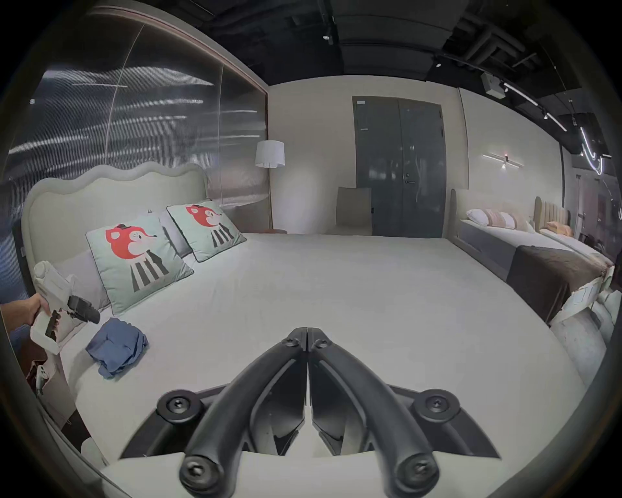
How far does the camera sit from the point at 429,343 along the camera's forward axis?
335 mm

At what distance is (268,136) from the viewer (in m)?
2.577

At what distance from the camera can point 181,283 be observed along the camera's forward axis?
0.649m

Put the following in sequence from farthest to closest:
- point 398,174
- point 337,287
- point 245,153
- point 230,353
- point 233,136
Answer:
point 398,174
point 245,153
point 233,136
point 337,287
point 230,353

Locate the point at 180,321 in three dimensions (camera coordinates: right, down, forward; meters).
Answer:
(-0.383, 0.210, 0.426)

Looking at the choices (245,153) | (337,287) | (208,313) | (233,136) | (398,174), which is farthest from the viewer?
(398,174)

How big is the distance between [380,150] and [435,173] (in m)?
0.928

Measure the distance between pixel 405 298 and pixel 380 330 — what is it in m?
0.178

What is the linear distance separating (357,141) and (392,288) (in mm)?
2516

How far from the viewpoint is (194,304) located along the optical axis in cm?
51.4

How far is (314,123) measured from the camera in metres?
2.388

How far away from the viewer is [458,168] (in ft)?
6.889

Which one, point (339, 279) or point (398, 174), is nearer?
point (339, 279)

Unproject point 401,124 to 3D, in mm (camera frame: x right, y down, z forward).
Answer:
(1359, -1871, 2125)

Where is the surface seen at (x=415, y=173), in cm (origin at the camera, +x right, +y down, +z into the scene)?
(156.8, -115.2, 232.9)

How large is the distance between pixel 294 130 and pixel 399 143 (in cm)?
160.2

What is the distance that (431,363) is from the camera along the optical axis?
0.283 metres

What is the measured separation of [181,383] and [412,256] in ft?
3.314

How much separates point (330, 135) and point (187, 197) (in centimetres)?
217.6

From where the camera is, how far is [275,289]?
616 millimetres

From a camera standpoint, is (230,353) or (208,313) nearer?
(230,353)

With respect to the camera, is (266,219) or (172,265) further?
(266,219)

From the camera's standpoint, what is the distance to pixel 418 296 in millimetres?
523
